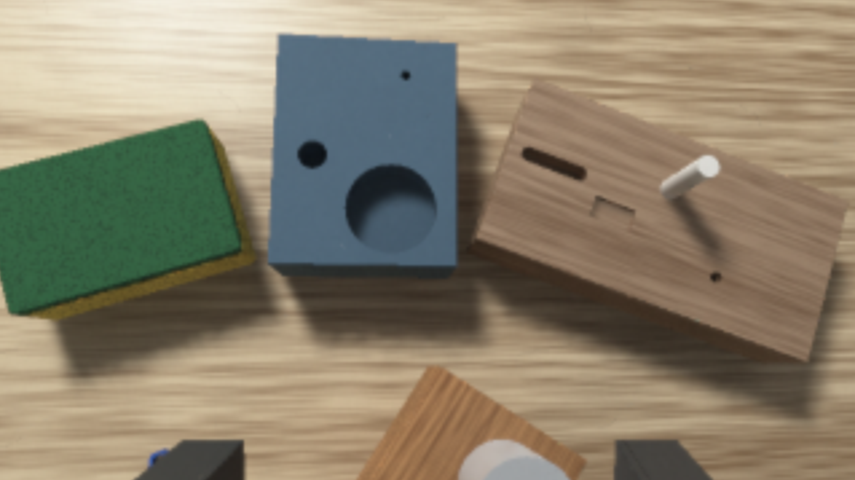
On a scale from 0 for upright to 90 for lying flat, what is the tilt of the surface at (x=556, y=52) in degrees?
90°
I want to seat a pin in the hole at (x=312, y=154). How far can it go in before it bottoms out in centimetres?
1.6 centimeters
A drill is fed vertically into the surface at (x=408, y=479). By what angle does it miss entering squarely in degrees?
0°
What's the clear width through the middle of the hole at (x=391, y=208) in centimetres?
3.8 centimeters
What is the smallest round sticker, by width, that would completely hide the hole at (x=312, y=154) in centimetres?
1.2 centimeters
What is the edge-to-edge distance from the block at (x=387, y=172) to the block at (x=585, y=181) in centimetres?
0.9 centimeters
